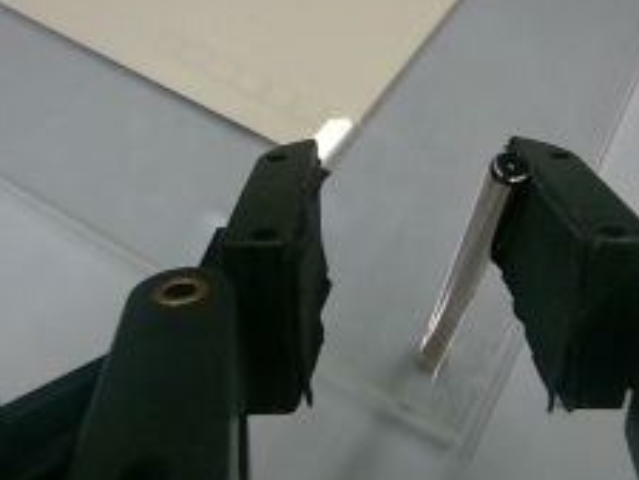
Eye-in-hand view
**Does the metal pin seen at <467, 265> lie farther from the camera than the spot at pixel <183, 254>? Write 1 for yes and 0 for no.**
0

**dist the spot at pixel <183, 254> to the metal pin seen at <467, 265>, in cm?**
7.7cm

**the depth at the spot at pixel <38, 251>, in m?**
0.158m

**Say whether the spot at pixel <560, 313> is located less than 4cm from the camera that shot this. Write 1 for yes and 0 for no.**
0

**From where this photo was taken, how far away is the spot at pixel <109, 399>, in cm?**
6.3cm

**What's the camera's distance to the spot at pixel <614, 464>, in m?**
0.134m

